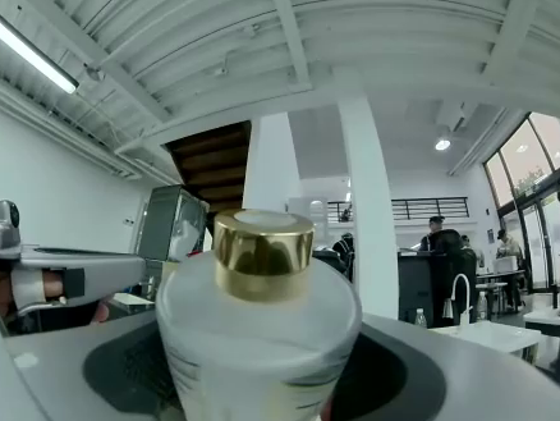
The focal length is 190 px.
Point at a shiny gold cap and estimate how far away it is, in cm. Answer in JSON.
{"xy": [261, 247], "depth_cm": 5.3}
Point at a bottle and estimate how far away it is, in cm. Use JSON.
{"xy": [257, 325], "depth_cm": 5.2}
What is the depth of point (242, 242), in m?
0.054
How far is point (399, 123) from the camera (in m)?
3.701
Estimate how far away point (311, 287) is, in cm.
6.5
